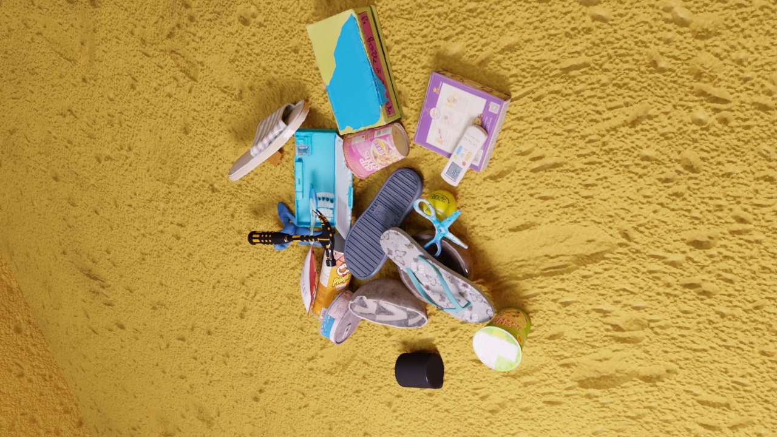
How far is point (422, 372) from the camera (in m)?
1.255
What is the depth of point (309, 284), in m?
1.289
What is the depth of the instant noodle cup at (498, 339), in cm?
110.3
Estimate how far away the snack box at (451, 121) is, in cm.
101.9
